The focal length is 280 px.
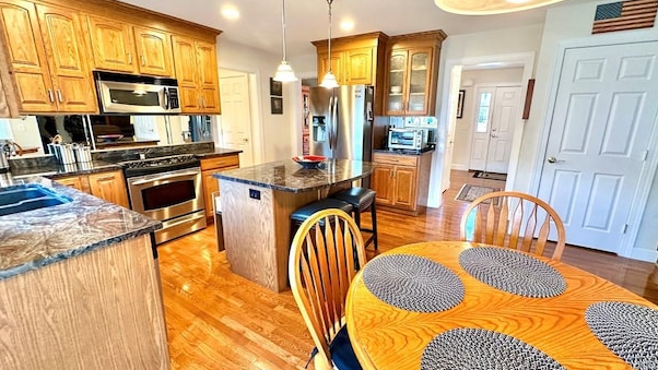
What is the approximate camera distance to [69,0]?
2495 millimetres

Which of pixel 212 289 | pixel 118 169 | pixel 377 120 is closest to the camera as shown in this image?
pixel 212 289

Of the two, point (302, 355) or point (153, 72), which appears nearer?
point (302, 355)

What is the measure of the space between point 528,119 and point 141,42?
4.21 m

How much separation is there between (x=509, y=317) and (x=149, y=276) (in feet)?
4.64

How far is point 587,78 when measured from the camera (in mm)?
2650

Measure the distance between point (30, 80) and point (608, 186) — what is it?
211 inches

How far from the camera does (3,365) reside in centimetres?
95

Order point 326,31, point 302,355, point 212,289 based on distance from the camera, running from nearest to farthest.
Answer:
point 302,355, point 212,289, point 326,31

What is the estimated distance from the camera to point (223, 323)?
189 cm

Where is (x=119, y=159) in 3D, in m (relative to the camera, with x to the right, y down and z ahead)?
(-2.23, -0.27, 3.05)

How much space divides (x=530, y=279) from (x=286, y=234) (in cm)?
158

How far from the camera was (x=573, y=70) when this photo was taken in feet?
8.83

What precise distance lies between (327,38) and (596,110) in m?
3.14

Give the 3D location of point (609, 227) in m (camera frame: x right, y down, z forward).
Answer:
(2.86, 0.43, 2.80)

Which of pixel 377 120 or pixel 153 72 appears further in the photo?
pixel 377 120

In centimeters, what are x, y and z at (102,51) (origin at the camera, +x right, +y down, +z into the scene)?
(-217, -128, 273)

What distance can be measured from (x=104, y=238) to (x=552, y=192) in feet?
12.4

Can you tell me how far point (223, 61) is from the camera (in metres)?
3.99

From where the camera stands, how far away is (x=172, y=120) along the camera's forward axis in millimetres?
3424

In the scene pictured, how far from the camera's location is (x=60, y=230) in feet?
3.79

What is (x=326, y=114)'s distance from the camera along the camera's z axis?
403 centimetres

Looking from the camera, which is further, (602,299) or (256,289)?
(256,289)
